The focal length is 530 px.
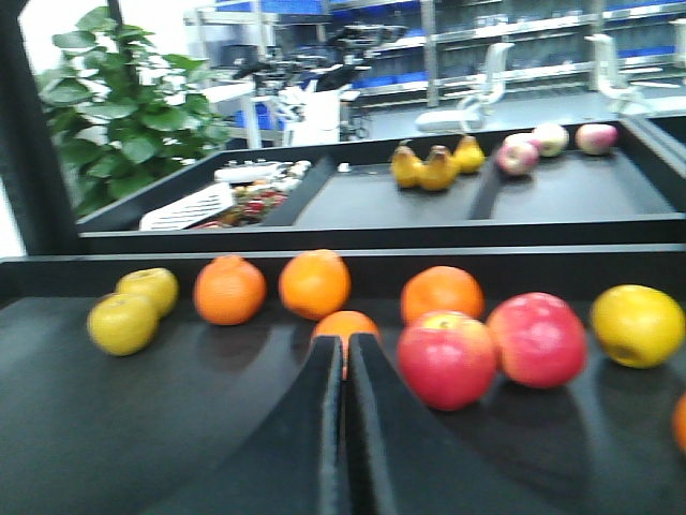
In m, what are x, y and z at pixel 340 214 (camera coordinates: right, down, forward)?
(-0.002, -0.059, 1.170)

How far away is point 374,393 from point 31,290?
102.5cm

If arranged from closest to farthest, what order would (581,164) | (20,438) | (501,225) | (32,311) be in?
(20,438) → (501,225) → (32,311) → (581,164)

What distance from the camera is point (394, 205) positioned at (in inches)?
46.39

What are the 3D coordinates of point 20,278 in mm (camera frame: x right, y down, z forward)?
(-564, 67, 946)

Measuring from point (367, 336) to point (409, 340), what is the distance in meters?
0.428

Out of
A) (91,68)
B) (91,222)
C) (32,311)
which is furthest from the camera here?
(91,68)

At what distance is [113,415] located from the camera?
599 mm

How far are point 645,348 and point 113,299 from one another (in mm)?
644

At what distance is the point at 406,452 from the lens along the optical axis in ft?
0.239

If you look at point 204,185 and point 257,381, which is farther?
point 204,185

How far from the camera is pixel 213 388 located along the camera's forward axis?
0.623m

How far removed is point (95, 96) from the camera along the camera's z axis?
237.5 cm

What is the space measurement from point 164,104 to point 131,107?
0.473 feet

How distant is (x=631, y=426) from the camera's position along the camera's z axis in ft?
1.592

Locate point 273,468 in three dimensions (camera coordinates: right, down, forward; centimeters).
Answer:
(-0.8, 2.9, 6.8)

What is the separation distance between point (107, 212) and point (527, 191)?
92.7 centimetres

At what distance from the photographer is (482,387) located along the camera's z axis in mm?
510

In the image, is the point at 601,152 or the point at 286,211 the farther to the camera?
the point at 601,152

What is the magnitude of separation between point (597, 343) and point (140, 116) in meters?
2.163

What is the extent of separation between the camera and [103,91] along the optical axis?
2450 millimetres

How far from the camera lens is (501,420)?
51.4cm

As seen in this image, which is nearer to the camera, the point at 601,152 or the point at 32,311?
the point at 32,311
